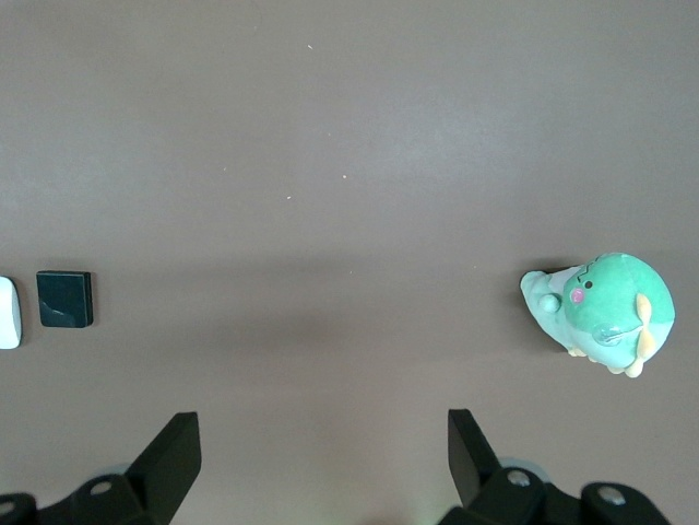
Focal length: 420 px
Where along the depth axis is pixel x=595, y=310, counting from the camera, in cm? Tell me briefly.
The distance from the camera to pixel x=595, y=310 is 44.0 centimeters.
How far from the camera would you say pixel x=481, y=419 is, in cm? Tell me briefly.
The distance from the camera to pixel x=481, y=419 is 63.8 centimeters.
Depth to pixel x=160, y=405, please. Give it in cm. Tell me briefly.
The camera is separated from pixel x=160, y=405 by 65.8 centimeters.
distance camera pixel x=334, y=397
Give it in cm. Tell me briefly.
From the viewpoint of this photo, pixel x=334, y=397 is 64.3 centimeters away.
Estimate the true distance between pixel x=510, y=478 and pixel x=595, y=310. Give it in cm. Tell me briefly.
From pixel x=510, y=478 to pixel x=595, y=310 it is 39.9 centimeters.
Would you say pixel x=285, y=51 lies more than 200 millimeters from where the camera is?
Yes.
